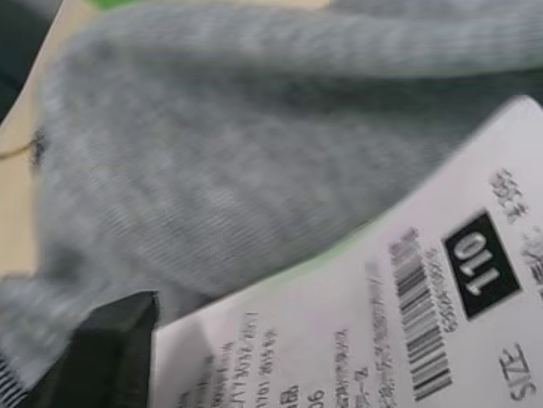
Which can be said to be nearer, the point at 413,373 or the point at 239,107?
the point at 413,373

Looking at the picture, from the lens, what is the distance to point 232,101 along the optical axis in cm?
12.5

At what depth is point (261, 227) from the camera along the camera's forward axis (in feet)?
0.394

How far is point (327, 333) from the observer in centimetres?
8.5

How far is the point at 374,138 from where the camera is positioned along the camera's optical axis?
4.47 inches

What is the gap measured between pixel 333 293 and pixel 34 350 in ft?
0.255

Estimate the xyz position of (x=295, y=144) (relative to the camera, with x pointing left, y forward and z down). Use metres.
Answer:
(-0.005, 0.121, -0.012)

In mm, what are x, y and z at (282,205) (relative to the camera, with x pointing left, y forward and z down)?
(-2, 119, 0)

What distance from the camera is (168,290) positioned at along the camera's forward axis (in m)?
0.128

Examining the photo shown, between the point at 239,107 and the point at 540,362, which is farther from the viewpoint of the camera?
the point at 239,107

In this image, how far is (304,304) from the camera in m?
0.094

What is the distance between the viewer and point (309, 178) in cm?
11.8

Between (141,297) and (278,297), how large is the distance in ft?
0.081

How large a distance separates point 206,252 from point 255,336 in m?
0.031

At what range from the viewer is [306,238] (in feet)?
0.384

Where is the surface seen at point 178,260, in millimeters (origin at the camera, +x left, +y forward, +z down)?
(20, 127, 12)

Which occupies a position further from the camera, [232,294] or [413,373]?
[232,294]

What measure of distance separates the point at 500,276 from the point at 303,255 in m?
0.053

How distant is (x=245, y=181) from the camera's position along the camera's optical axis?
123 mm

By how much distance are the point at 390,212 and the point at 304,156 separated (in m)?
0.029

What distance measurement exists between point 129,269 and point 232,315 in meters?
0.036
